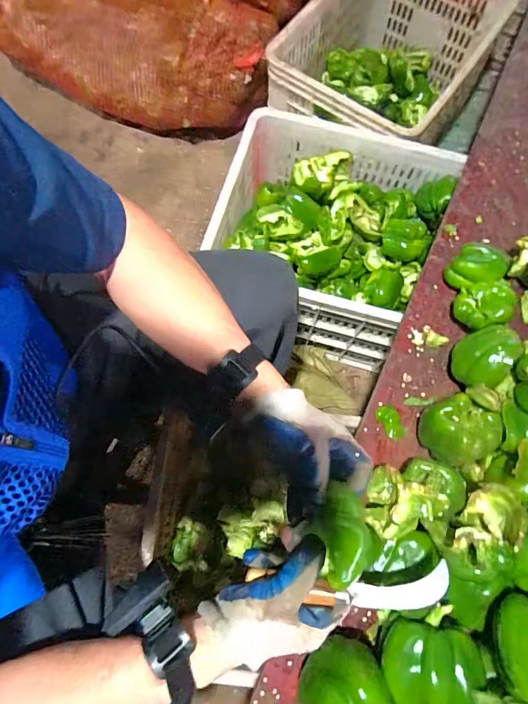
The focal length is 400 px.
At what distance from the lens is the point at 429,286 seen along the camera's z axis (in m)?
0.599

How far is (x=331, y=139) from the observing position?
0.797m

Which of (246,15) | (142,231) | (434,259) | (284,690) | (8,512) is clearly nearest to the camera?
(8,512)

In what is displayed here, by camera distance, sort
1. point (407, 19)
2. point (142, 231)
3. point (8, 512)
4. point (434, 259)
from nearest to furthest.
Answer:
point (8, 512) < point (142, 231) < point (434, 259) < point (407, 19)

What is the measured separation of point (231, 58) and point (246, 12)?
3.68 inches

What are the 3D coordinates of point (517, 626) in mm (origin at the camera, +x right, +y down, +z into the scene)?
(234, 254, 353)

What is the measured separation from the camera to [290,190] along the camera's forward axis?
74.3 cm

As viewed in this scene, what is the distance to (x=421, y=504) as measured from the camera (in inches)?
16.44

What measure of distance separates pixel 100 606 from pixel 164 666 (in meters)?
0.115

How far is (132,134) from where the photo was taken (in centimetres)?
110.4

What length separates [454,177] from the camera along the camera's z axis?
0.753m

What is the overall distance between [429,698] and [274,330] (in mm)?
397

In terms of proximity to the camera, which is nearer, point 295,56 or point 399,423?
point 399,423

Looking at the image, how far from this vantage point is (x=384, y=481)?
1.474 ft

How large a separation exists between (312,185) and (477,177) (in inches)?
10.37

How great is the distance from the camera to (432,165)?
759mm

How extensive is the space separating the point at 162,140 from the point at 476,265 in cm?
90.5

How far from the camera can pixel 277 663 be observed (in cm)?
43.0

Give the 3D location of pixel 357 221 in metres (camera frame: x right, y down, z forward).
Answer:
(0.172, -0.237, 0.747)

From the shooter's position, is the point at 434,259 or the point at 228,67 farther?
the point at 228,67

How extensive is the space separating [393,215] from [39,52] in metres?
0.948

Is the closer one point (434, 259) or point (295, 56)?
point (434, 259)

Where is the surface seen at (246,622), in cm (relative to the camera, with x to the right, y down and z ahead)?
(-1.5, 22.6, 32.1)
